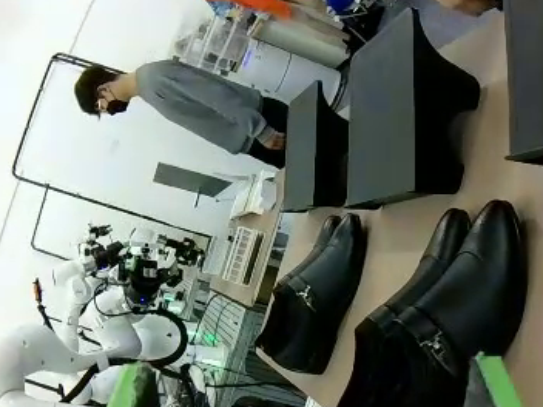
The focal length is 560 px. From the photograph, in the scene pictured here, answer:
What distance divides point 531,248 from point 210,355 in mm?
1960

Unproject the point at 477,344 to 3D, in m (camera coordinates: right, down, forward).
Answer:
(0.186, 0.128, 0.472)

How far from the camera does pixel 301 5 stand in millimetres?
4256

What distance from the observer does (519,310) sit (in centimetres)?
47.8

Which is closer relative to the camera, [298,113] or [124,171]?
[298,113]

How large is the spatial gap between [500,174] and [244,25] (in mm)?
4354

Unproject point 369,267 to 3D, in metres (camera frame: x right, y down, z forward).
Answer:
(0.150, 0.098, 0.845)

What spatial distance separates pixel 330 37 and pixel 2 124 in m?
2.854

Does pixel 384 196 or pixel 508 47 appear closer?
pixel 508 47

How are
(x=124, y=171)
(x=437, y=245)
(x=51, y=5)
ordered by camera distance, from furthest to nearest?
(x=51, y=5)
(x=124, y=171)
(x=437, y=245)

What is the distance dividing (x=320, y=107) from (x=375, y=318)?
0.576 meters

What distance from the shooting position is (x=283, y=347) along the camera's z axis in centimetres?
86.1

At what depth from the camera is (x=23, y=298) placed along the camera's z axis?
14.116 ft

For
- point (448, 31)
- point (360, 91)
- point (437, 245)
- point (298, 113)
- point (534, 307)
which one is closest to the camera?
point (534, 307)

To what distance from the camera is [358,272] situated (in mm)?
868

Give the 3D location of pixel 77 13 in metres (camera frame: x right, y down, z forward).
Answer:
(-1.778, -1.747, 4.719)

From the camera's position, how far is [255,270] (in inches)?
86.83

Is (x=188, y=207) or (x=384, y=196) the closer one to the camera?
(x=384, y=196)

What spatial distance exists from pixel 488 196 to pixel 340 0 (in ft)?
11.810

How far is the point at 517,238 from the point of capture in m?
0.500

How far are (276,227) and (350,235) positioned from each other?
133.7cm

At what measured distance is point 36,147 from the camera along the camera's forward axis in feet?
12.912

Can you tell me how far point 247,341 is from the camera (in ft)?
7.060
